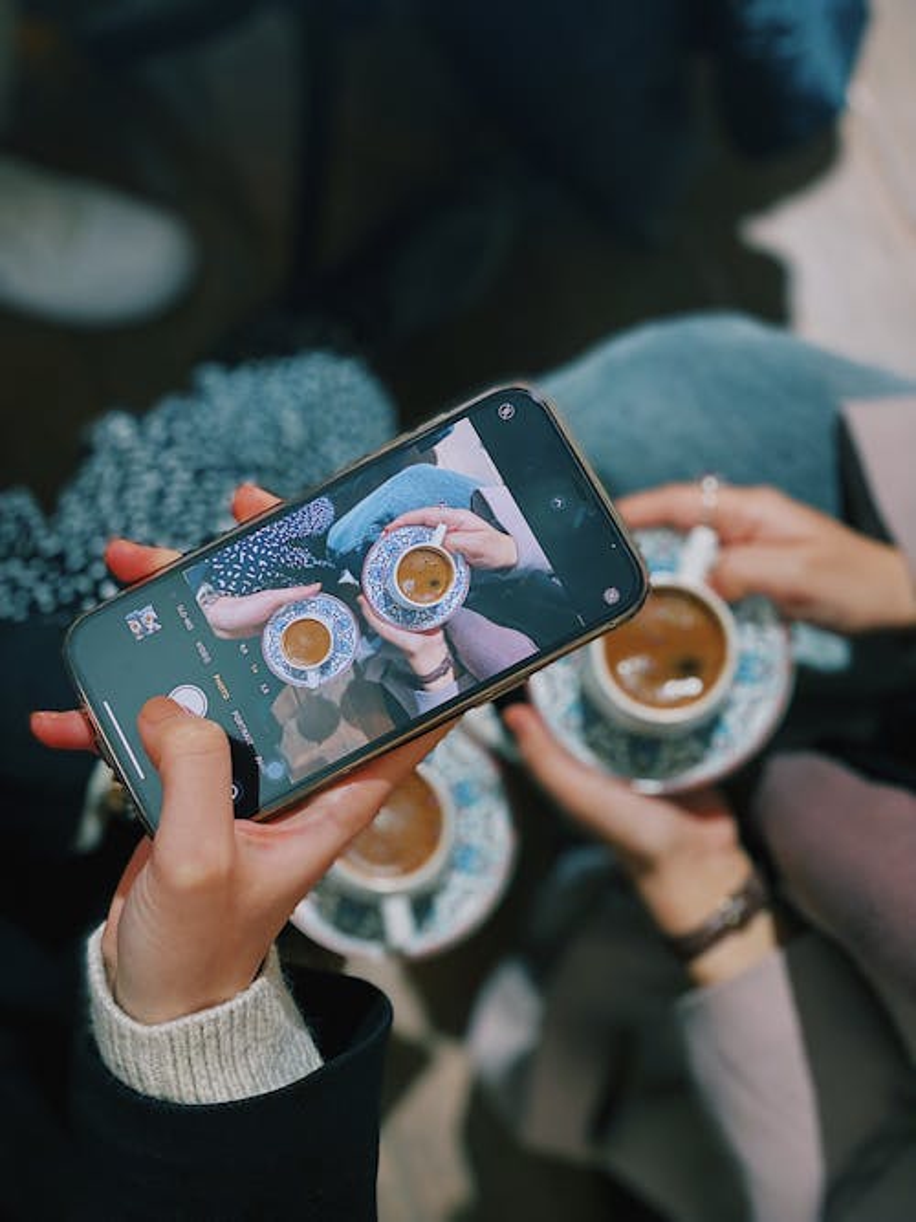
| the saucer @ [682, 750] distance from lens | 67 centimeters |
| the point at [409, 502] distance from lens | 56 centimeters |
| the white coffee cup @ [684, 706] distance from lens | 66 centimeters |
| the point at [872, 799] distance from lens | 66 centimeters |
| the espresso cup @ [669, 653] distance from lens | 66 centimeters |
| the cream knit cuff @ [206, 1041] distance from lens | 52 centimeters |
